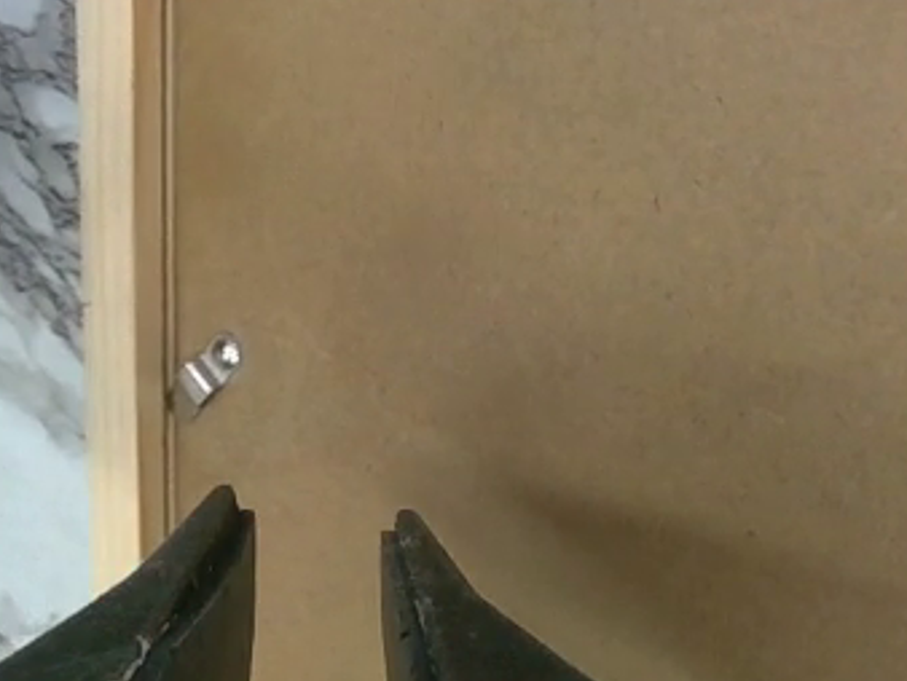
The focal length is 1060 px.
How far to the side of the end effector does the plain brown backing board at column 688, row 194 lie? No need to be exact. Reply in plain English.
Close to 52 mm right.
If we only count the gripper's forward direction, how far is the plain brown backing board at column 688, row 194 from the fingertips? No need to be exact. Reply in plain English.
Around 32 mm forward.
